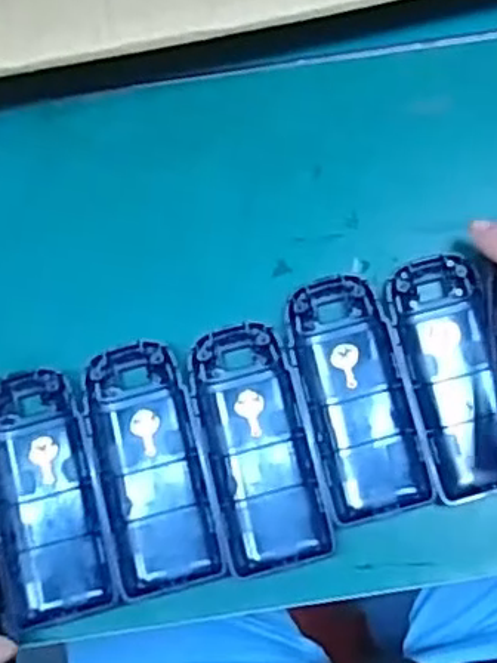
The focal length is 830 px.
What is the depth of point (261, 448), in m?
0.358
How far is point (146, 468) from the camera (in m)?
0.355
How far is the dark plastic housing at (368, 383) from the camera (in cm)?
36.8
